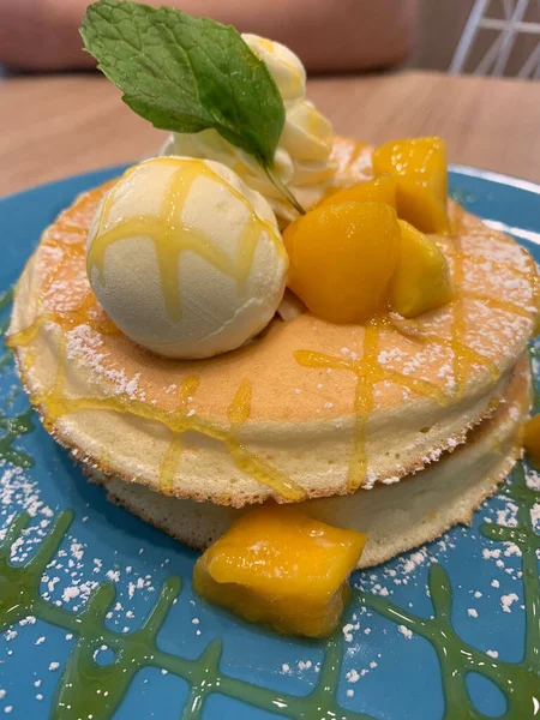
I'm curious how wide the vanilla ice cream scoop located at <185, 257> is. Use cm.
4.7
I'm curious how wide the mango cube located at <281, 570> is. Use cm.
3.5
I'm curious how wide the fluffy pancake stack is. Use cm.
12.2
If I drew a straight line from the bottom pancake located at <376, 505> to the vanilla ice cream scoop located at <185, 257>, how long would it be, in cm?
7.9
